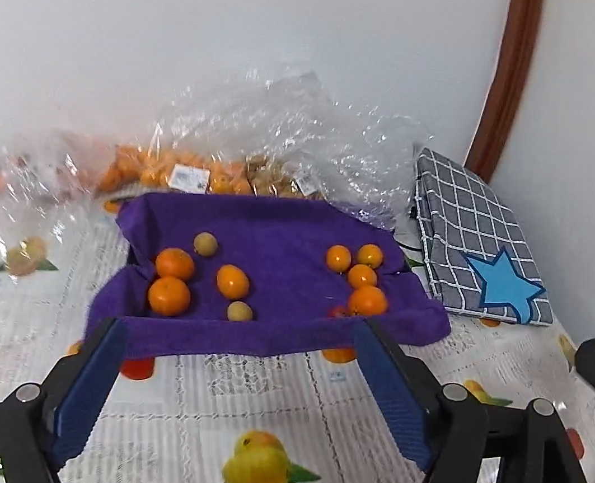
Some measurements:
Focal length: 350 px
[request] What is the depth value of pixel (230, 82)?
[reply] That's 48 centimeters.
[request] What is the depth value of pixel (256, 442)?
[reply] That's 25 centimeters.
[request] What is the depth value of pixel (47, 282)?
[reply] That's 31 centimeters.
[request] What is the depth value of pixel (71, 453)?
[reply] That's 6 centimeters.
